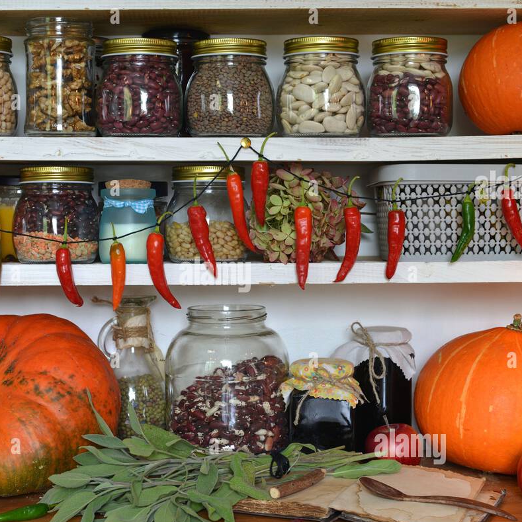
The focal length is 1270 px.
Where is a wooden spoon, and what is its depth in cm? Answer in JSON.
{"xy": [431, 498], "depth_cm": 127.1}
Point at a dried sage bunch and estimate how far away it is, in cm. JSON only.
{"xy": [175, 483], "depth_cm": 128.1}
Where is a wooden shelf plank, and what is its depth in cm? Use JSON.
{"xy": [253, 271], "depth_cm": 137.3}
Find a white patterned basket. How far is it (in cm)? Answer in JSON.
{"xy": [447, 217], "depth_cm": 139.4}
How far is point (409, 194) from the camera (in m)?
1.40
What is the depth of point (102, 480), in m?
1.28
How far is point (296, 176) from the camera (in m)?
1.39
